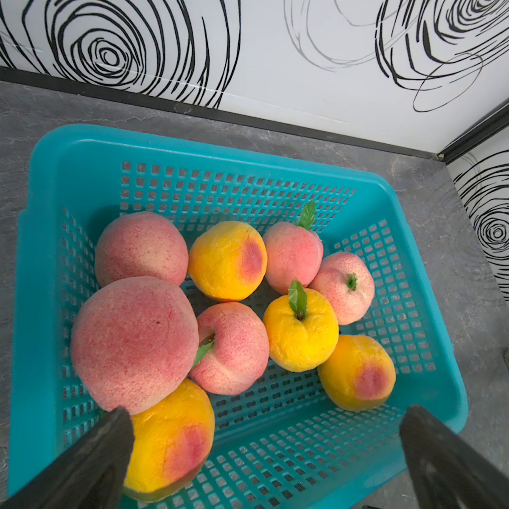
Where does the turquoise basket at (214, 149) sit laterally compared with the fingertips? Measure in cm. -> 4.3 centimeters to the left.
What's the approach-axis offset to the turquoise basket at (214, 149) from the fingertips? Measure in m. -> 0.189 meters.
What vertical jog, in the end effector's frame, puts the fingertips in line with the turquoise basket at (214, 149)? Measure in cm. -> 5.6 centimeters up.
